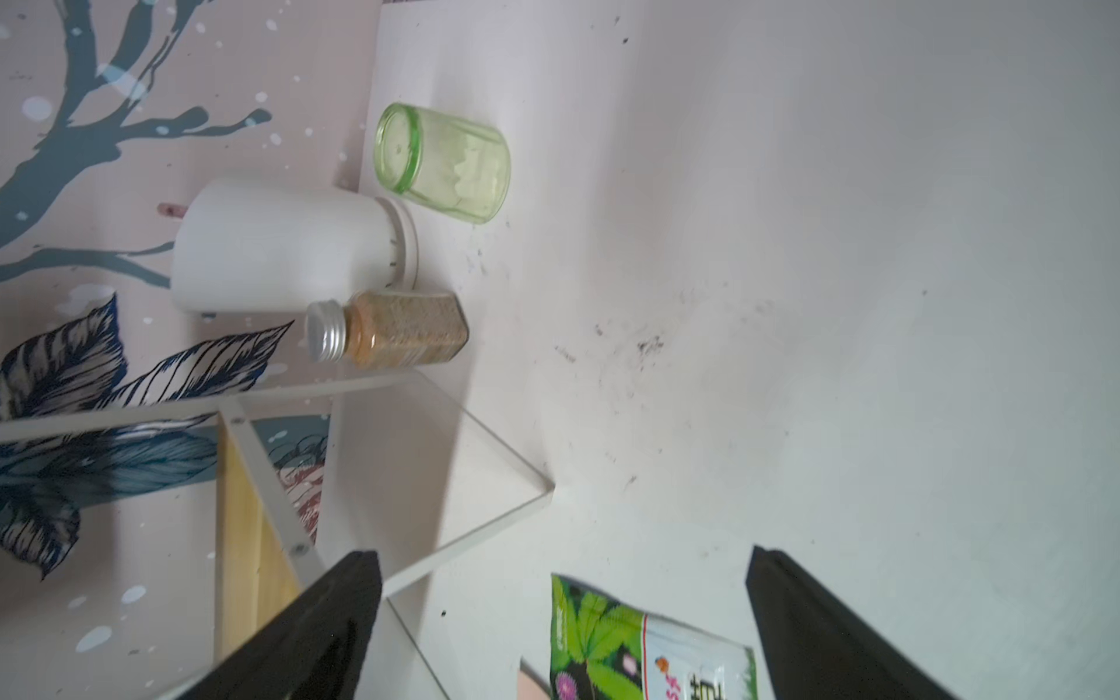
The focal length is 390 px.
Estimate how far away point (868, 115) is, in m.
0.17
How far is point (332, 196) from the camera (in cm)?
34.9
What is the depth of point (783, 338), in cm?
19.4
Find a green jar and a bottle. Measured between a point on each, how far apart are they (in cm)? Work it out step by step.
Green jar: at (441, 161), depth ≈ 27.4 cm
Bottle: at (400, 329), depth ≈ 30.4 cm
Offset in the image plane ≈ 11.6 cm
Depth offset = 30.4 − 27.4 = 3.0 cm
Distance = √(offset in the image plane² + depth offset²) = √(11.6² + 3.0²) = 12.0 cm
